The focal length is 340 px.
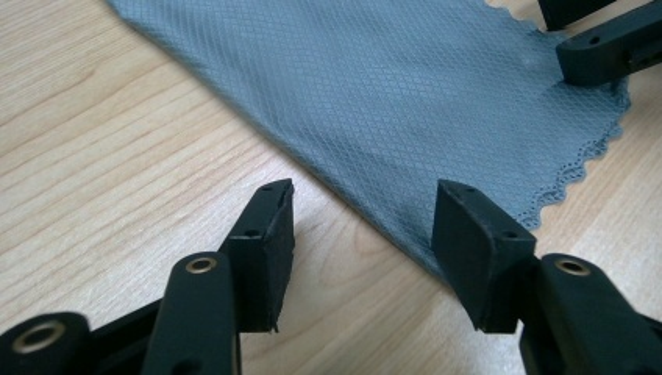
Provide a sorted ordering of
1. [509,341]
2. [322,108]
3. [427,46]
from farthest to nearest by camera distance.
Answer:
[427,46]
[322,108]
[509,341]

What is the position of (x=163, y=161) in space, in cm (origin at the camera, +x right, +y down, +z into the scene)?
(-6.1, -1.0, 12.3)

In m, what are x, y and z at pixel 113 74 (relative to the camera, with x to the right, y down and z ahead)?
(-0.091, -0.048, 0.141)

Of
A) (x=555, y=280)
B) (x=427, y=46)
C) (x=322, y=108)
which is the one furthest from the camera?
(x=427, y=46)

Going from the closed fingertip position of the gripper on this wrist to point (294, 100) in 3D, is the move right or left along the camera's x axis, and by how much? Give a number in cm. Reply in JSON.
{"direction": "left", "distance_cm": 2.4}

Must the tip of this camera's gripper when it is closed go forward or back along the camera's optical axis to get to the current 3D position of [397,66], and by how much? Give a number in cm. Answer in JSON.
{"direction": "forward", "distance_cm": 1.9}

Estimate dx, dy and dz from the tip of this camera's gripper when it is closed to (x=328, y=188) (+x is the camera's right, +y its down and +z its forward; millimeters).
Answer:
(-10, -7, 3)

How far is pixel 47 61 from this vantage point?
0.144m

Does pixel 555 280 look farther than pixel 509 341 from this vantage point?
No

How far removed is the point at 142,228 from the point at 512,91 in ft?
0.462

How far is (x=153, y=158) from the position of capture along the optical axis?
12.3cm

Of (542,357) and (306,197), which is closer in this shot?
(542,357)

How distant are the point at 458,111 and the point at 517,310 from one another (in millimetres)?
73

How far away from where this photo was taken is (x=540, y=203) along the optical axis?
111mm

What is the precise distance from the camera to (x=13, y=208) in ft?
0.374

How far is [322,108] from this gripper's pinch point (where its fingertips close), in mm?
37

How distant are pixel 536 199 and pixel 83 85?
17.6 cm

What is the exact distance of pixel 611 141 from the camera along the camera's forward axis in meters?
0.128

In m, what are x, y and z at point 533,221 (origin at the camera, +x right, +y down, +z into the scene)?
(0.064, 0.011, 0.107)

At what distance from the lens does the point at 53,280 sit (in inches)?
4.08

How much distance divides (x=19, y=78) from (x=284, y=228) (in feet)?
0.461

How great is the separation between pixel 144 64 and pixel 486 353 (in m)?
0.166

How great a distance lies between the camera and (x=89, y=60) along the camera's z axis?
144 millimetres

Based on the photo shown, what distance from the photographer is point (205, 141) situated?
0.415 ft

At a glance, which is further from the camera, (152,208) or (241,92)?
(241,92)

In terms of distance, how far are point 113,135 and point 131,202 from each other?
31 mm

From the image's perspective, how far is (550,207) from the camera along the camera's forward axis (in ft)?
0.377
